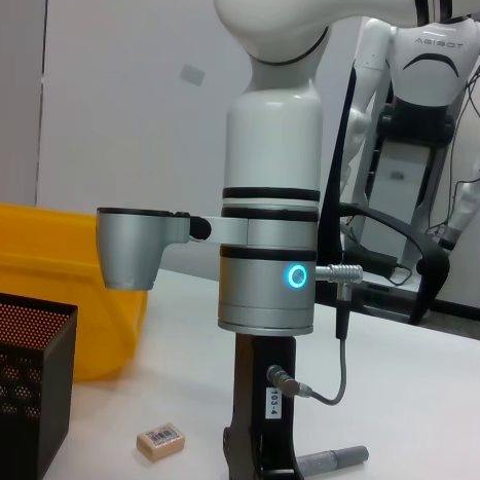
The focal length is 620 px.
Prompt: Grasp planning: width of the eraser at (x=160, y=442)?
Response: 0.023 metres

